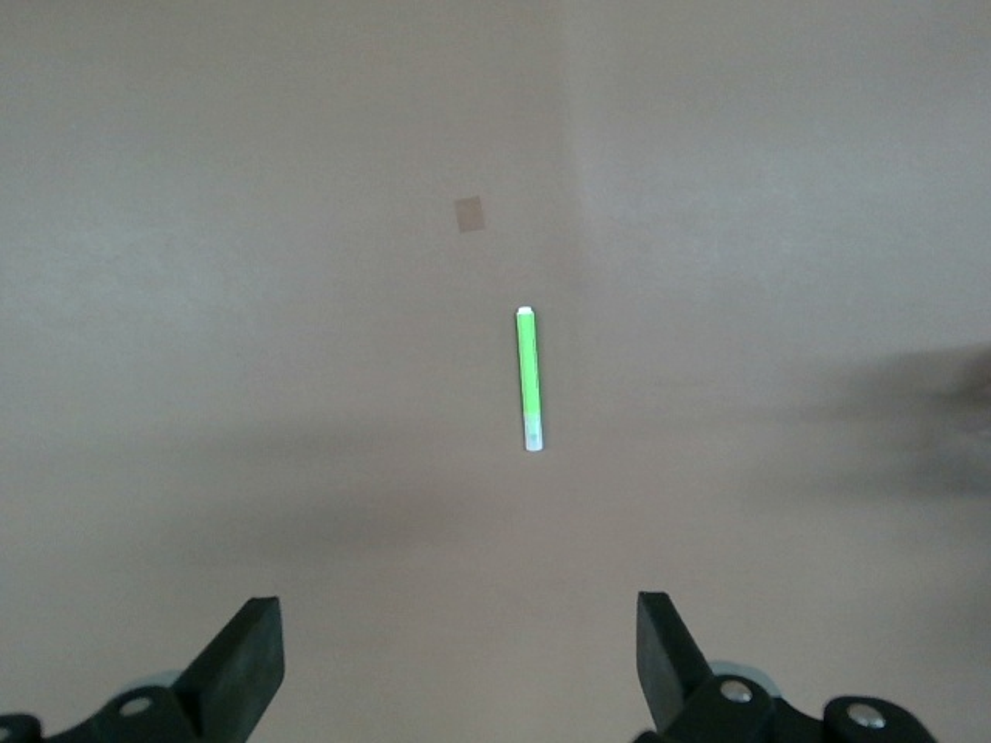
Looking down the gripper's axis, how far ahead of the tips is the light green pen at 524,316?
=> about 39.1 cm
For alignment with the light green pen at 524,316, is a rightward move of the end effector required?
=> yes
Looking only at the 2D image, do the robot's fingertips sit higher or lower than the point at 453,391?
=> lower
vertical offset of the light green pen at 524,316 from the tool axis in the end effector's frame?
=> 8.4 cm up
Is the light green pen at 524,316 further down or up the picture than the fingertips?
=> up
